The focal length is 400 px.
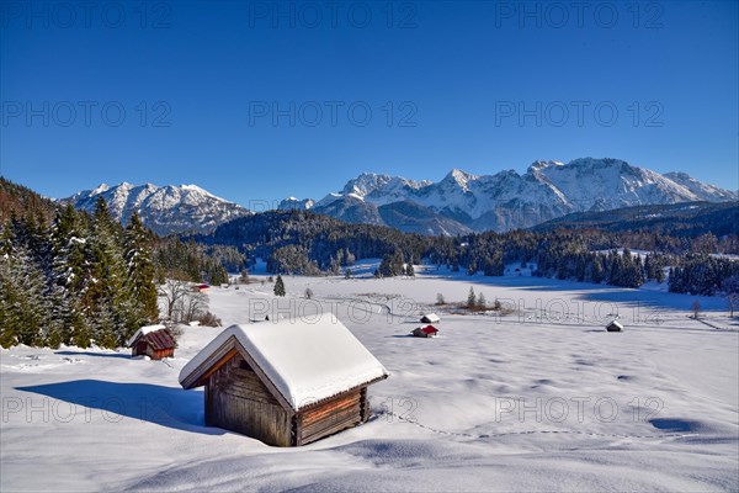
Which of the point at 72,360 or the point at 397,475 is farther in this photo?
the point at 72,360

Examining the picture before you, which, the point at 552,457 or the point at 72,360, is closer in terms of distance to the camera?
the point at 552,457

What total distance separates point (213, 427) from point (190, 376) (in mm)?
1788

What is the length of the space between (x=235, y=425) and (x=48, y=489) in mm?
5707

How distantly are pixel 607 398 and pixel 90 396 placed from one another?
25.3 meters

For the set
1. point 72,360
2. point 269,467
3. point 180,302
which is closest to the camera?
point 269,467

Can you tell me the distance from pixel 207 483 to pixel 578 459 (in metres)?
7.50

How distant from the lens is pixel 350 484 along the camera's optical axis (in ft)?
20.9

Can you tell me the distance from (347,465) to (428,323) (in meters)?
57.7

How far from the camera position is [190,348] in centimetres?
3919

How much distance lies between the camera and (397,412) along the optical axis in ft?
55.8

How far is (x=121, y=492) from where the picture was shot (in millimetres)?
7363

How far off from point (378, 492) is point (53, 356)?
2628 centimetres

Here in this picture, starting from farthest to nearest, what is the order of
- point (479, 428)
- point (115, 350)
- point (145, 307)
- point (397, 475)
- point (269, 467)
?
point (145, 307), point (115, 350), point (479, 428), point (269, 467), point (397, 475)

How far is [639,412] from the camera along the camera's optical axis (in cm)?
1994

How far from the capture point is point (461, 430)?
1574 cm

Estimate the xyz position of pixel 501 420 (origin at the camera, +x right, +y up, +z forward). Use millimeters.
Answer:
(5722, -7532, 17359)

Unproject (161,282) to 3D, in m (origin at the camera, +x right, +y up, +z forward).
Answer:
(-27.46, -4.81, 53.16)

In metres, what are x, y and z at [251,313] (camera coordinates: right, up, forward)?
(-22.47, -12.83, 76.75)

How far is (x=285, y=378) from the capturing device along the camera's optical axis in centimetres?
1130

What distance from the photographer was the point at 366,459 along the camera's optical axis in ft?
32.0

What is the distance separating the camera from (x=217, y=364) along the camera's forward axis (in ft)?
42.3

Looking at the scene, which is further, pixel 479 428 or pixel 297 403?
pixel 479 428
